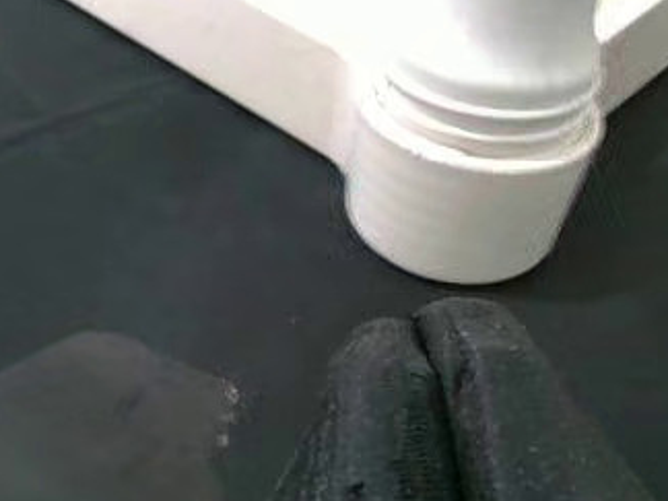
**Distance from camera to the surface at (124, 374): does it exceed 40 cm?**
No

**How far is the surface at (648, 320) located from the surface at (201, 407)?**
11.7 cm

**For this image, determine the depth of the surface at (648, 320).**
21.7 cm

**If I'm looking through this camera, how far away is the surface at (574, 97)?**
19.4 cm

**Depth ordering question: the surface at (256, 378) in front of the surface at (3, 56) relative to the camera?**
Yes

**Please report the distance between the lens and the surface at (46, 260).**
22.4 cm

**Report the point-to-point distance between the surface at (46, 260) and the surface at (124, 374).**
4.5 cm

